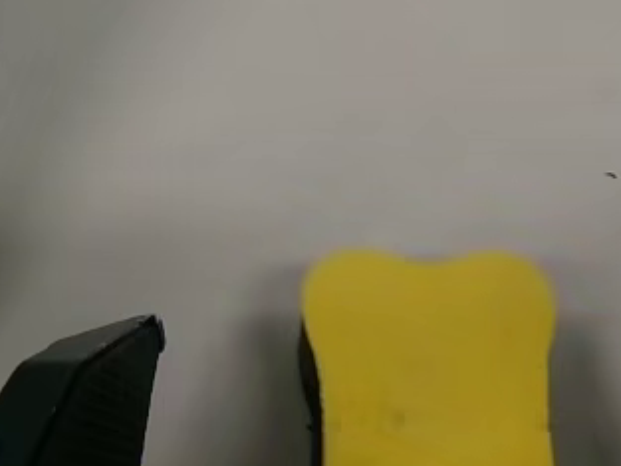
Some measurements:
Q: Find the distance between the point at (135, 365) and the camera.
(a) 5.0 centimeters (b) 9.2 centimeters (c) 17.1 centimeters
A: (b) 9.2 centimeters
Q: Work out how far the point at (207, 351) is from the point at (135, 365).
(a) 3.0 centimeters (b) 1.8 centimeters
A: (a) 3.0 centimeters
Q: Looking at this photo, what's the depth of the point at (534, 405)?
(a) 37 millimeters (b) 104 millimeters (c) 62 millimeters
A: (b) 104 millimeters
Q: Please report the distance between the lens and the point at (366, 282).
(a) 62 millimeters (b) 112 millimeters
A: (b) 112 millimeters
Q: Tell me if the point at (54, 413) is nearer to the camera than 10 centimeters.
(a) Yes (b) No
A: (a) Yes
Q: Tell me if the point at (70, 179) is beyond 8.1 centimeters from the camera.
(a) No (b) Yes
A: (b) Yes
